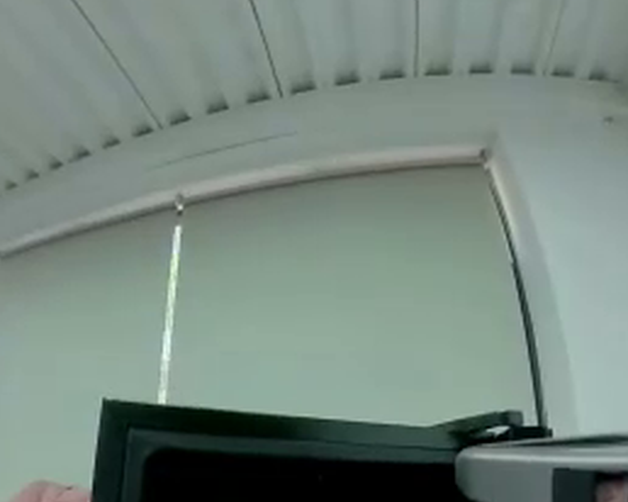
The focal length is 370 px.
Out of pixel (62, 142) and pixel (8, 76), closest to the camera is pixel (8, 76).
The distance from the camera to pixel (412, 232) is 7 feet.
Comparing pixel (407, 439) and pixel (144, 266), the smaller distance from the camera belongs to pixel (407, 439).
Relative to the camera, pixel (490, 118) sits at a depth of 7 feet.
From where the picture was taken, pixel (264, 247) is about 7 feet away.
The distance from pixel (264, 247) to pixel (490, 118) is 5 feet.
